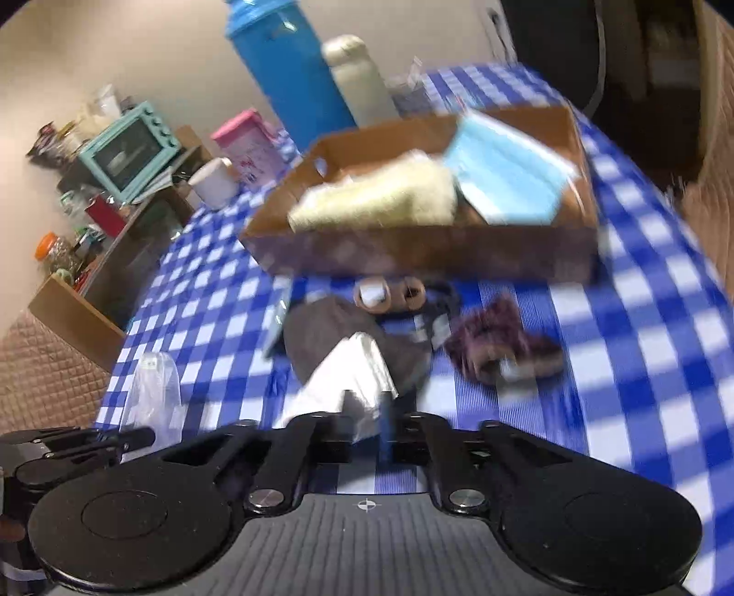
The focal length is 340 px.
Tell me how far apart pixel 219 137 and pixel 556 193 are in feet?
1.767

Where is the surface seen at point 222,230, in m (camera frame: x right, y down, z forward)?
(-0.248, -0.149, 0.544)

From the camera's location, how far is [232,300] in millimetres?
400

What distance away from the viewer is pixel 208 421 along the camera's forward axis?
0.980ft

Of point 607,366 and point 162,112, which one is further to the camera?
point 162,112

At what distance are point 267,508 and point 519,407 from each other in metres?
0.187

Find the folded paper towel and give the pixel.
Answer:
(344, 380)

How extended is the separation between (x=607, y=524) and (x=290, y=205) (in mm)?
427

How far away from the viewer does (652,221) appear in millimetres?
222

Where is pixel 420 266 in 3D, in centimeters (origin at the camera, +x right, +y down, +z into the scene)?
(4.5, -4.2, 27.7)

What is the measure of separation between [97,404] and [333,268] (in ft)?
3.312

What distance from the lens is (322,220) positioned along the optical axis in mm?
280

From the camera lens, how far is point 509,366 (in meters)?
0.183

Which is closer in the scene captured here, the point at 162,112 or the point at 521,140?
the point at 521,140

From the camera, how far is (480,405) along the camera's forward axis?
0.691 feet

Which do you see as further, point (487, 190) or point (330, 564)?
point (487, 190)

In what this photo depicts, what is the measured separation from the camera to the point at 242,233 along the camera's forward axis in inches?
13.84

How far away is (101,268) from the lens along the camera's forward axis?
0.776 m
